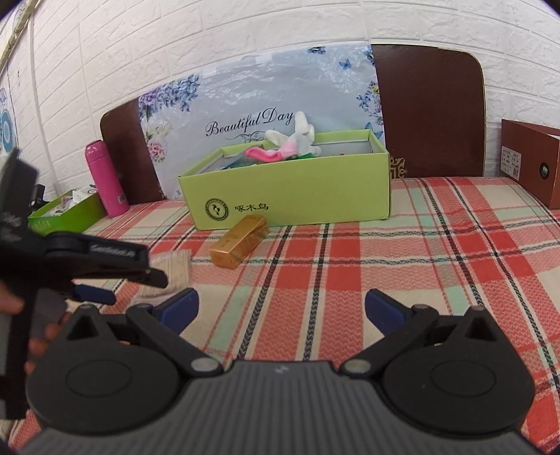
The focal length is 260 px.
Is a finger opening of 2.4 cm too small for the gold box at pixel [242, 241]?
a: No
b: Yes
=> b
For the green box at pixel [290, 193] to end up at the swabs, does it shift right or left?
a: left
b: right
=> a
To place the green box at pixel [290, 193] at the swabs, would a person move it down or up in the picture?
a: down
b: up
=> a
